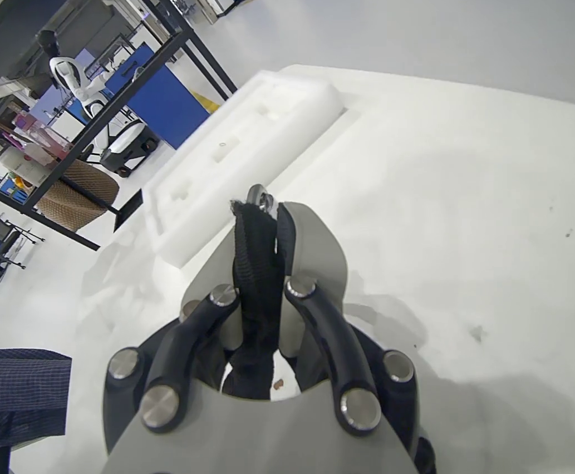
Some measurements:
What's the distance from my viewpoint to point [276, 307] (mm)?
96 millimetres.
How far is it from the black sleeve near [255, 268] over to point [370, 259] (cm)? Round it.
15 centimetres.
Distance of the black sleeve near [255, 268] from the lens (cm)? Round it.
9 centimetres.
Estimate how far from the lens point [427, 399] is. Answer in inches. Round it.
6 inches.
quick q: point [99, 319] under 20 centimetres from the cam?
No.
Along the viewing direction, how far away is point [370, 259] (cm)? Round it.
22 centimetres.
